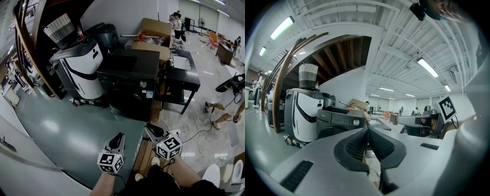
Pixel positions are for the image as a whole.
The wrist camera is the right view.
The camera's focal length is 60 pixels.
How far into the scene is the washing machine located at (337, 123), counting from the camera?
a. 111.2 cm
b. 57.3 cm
b
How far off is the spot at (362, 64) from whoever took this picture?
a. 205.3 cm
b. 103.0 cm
a
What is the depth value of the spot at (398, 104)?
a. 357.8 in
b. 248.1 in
b
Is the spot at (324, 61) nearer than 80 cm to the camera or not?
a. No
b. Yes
a
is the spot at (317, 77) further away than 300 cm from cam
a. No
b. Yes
a
